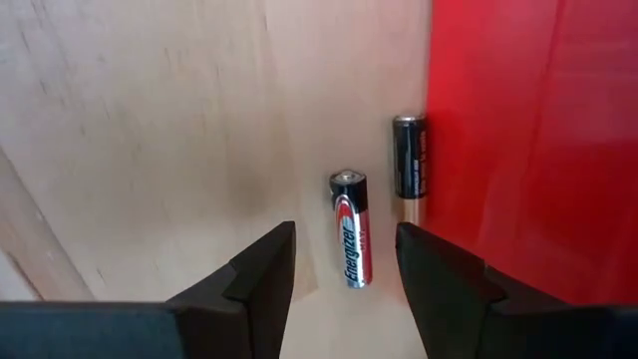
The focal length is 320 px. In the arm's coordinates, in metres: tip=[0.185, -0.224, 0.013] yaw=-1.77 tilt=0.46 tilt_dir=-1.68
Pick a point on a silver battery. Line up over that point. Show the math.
Silver battery: pixel (351, 242)
Where the gripper would land: (306, 202)
Error right in the picture ≈ 0.013 m
Error up in the picture ≈ -0.015 m
Picture right, in the arm's axes = (cos(yaw), sin(yaw)) = (cos(-1.77), sin(-1.77)) = (-0.198, -0.980)
Picture up, in the arm's axes = (-sin(yaw), cos(yaw)) = (0.980, -0.198)
Move = error right · picture right + error up · picture up = 0.013 · (-0.198, -0.980) + (-0.015) · (0.980, -0.198) = (-0.017, -0.010) m
Goal = tip + move = (0.185, -0.224) + (-0.017, -0.010) = (0.168, -0.234) m
Distance to move = √((-0.017)² + (-0.010)²) = 0.01972 m
Lined up to begin with (within 0.02 m)? 0.01972 < 0.02, so yes
